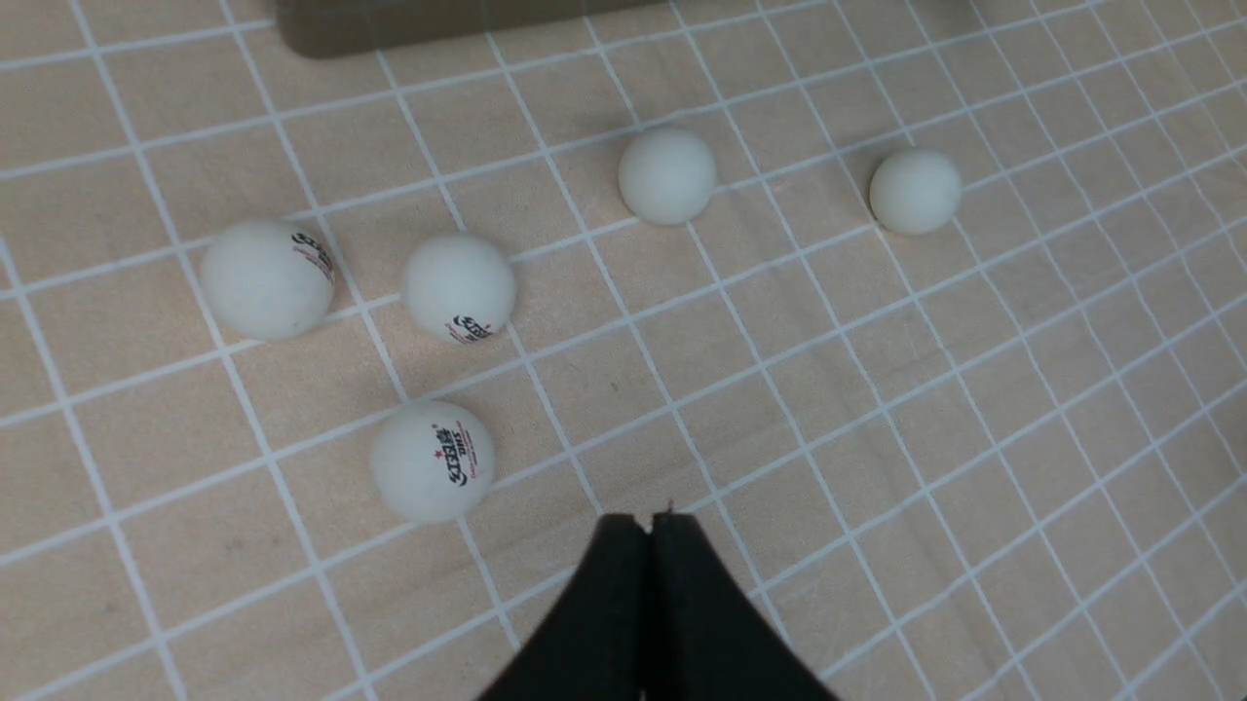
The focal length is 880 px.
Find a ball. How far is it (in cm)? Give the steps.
Position in the image: (266, 269)
Endpoints: (267, 219), (267, 340)
Size in pixels = 340 − 219 = 121 px
True size ≈ 3.9 cm
Distance from the camera = focal length × true size ÷ size in pixels = 880 × 3.9 ÷ 121 = 28.4 cm
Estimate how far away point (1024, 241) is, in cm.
46.6
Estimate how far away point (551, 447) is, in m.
0.332
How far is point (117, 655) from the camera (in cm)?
26.2
